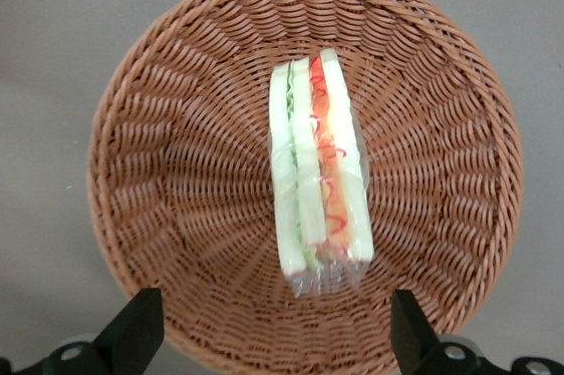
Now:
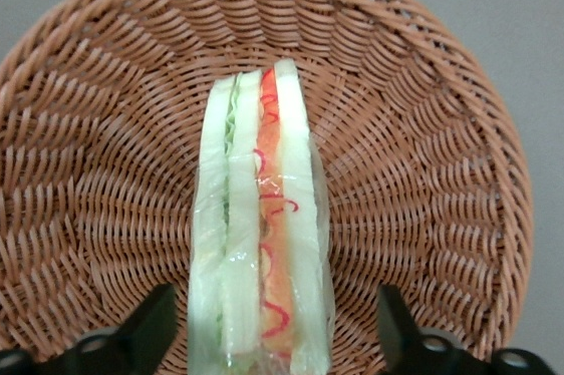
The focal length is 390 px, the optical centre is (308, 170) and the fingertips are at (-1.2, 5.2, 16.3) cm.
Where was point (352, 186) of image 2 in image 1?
[381, 147]
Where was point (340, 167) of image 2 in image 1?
[371, 132]
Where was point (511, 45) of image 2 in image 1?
[507, 29]
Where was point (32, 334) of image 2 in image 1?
[142, 264]
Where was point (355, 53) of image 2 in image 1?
[381, 41]
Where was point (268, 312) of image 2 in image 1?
[331, 221]
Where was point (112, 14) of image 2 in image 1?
[200, 20]
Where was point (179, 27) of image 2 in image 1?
[245, 27]
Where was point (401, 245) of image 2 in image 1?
[421, 193]
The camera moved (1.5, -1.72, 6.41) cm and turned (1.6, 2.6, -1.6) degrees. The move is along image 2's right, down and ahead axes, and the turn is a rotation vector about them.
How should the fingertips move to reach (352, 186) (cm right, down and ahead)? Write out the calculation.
Same point in image 1: (381, 147)
Lens distortion: small
With the camera's turn undone = (381, 147) rotated by (-1.6, -2.6, 1.6) degrees = (363, 160)
Shift in y = 160 - 186 = -26 px
Pixels from centre = 160 - 170 = -10 px
Depth = (focal length × move down - pixels from centre × move ahead) / shift = (390 × (-1.72) - (-10) × 6.41) / (-26) = (-670.8 - (-64.1)) / (-26) = -606.7 / (-26) = 23.3 cm
Right of the camera = (x - centre x) × depth / focal length = (352 - 308) × 23.3 / 390 = 2.6 cm
Down from the camera = (y - centre y) × depth / focal length = (186 - 170) × 23.3 / 390 = 1.0 cm
Offset = (right, down, depth) - fingertips = (2.6, 1.0, 23.3) - (-1.2, 5.2, 16.3) = (3.8, -4.2, 7.0) cm
Would closing now pinch that exact spot? no
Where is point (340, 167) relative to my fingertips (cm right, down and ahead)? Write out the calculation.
Same point in image 1: (371, 132)
Lens distortion: small
With the camera's turn undone = (371, 132) rotated by (-1.6, -2.6, 1.6) degrees = (354, 145)
Shift in y = 145 - 167 = -22 px
Pixels from centre = 145 - 170 = -25 px
Depth = (focal length × move down - pixels from centre × move ahead) / shift = (390 × (-1.72) - (-25) × 6.41) / (-22) = (-670.8 - (-160.25)) / (-22) = -510.55 / (-22) = 23.2 cm
Right of the camera = (x - centre x) × depth / focal length = (340 - 308) × 23.2 / 390 = 1.9 cm
Down from the camera = (y - centre y) × depth / focal length = (167 - 170) × 23.2 / 390 = -0.2 cm
Offset = (right, down, depth) - fingertips = (1.9, -0.2, 23.2) - (-1.2, 5.2, 16.3) = (3.1, -5.4, 6.9) cm
Would closing now pinch that exact spot? no
